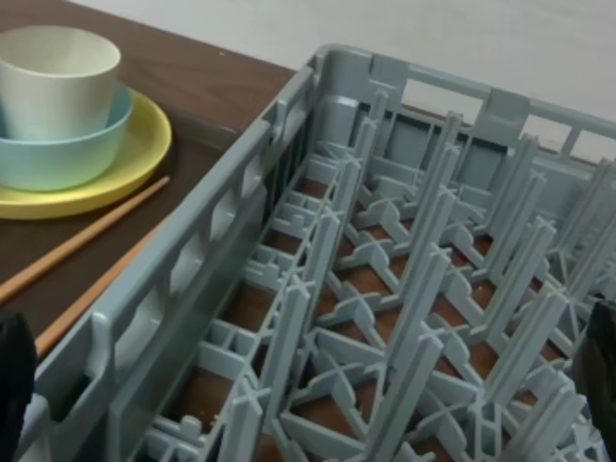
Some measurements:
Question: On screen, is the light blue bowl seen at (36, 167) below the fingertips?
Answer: No.

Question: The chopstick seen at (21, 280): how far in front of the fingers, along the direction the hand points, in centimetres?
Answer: Something like 16.9cm.

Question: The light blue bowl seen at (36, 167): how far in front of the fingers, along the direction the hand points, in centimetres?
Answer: Something like 23.7cm.

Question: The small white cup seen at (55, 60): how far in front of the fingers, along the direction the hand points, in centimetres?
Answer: Something like 28.7cm.

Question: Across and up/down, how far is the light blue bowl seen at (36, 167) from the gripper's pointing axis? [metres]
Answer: In the end effector's frame, pointing the fingers straight at the light blue bowl seen at (36, 167) calls for a shift of 0.164m left and 0.082m down.

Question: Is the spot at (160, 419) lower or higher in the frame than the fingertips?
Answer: The spot at (160, 419) is lower in the frame.

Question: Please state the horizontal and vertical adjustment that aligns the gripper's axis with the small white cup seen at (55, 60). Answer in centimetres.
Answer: The sideways and vertical offset from the gripper's axis to the small white cup seen at (55, 60) is 16.2cm left and 2.8cm down.

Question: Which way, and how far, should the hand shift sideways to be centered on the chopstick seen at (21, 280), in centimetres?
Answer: 14.9cm left, roughly.

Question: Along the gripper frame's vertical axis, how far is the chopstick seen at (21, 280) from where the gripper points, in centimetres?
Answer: The up/down offset of the chopstick seen at (21, 280) from the tool axis, in the tool frame, is 11.6cm down.

